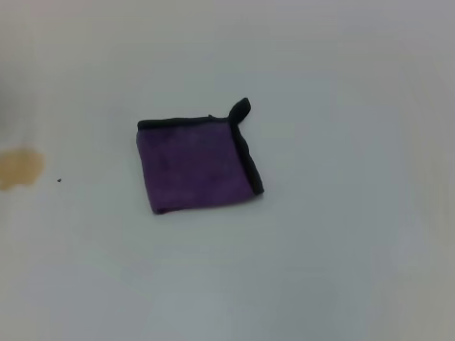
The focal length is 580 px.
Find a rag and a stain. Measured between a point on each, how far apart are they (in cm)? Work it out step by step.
Rag: pixel (194, 169), depth ≈ 58.9 cm
Stain: pixel (13, 169), depth ≈ 59.3 cm
Offset across the image ≈ 18.3 cm
Depth offset = 59.3 − 58.9 = 0.4 cm
Straight-line distance = √(offset across the image² + depth offset²) = √(18.3² + 0.4²) = 18.3 cm
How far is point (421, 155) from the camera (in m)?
0.605
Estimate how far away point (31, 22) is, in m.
0.710
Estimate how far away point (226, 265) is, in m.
0.535
